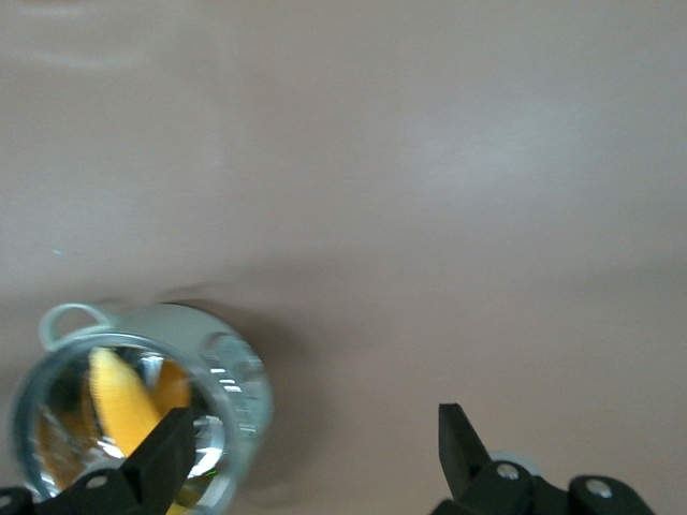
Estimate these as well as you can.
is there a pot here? yep
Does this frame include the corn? yep
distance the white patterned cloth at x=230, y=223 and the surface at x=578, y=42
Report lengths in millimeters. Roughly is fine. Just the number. not visible
